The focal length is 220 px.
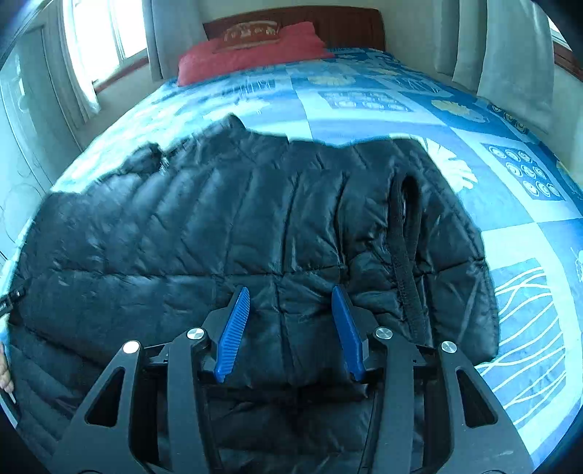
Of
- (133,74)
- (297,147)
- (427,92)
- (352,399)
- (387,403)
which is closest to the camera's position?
(387,403)

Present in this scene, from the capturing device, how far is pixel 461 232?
118 millimetres

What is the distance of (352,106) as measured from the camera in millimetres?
334

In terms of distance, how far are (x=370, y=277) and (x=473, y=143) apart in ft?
1.064

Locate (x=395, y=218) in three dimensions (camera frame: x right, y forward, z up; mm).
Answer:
(67, 136, 12)

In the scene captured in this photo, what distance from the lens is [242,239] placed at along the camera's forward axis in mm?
151

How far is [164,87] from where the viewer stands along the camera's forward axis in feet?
3.087

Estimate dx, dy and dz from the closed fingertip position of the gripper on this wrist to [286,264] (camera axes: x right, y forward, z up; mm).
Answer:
(-4, 6, 20)

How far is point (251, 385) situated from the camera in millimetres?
97

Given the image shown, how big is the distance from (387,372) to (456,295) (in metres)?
0.082

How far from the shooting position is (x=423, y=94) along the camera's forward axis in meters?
0.404

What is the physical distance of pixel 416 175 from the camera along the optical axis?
148 mm

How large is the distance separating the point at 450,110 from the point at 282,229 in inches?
18.69

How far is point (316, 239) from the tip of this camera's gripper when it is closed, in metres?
0.039

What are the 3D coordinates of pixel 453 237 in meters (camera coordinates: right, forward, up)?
(0.105, 0.119, 0.000)

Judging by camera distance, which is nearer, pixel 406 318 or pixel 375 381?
pixel 375 381

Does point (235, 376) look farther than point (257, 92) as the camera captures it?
No

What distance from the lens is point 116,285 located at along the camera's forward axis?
0.473 feet

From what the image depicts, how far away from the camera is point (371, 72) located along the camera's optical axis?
0.574 metres

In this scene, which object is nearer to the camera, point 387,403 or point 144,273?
point 387,403

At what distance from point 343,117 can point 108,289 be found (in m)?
0.365

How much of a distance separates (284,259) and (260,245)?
20mm

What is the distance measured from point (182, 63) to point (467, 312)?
58.10 inches

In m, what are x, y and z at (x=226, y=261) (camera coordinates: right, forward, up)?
(-0.043, 0.144, -0.016)

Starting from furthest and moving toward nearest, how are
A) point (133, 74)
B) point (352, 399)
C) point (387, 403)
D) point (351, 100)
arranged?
point (133, 74)
point (351, 100)
point (352, 399)
point (387, 403)

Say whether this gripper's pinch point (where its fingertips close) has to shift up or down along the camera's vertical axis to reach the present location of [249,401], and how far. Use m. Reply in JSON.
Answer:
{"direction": "down", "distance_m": 0.051}

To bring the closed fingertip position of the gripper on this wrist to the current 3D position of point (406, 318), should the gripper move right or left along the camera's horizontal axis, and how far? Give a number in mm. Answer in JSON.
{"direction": "right", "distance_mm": 60}
